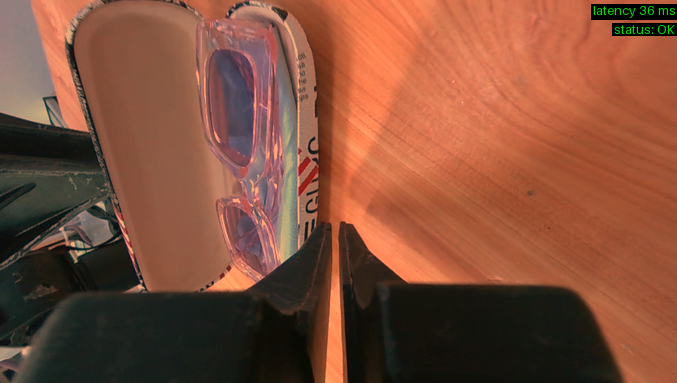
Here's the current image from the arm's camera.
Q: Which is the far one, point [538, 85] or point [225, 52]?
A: point [225, 52]
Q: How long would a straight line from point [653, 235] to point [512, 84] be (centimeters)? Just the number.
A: 5.6
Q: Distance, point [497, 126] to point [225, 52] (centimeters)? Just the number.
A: 11.2
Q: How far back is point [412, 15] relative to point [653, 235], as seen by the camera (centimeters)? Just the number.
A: 2.2
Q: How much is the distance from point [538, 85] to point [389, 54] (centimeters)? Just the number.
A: 5.1
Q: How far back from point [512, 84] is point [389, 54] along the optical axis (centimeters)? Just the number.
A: 2.3
